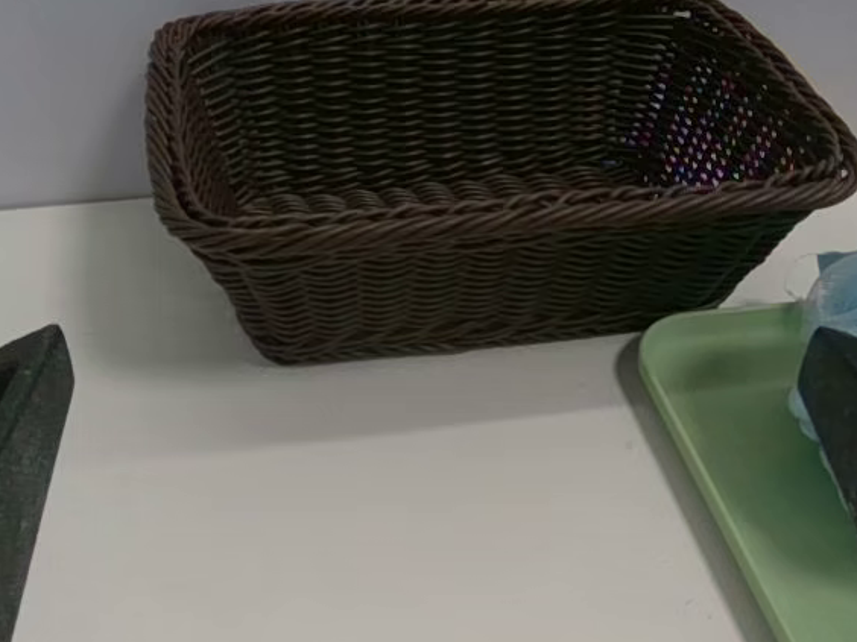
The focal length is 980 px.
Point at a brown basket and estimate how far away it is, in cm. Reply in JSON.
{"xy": [468, 170], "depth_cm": 56.5}
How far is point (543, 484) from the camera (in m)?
0.40
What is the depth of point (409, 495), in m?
0.40
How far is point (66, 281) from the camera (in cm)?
51.5
